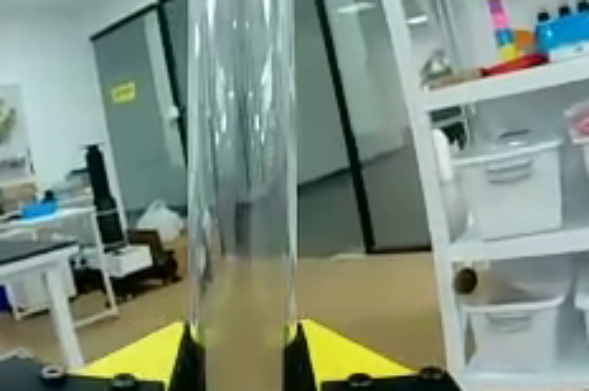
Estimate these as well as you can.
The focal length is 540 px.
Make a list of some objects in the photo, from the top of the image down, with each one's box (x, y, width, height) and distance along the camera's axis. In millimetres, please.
1. white plastic storage bin: [454, 135, 110, 104], 1226 mm
2. white plastic storage bin: [465, 287, 101, 84], 1271 mm

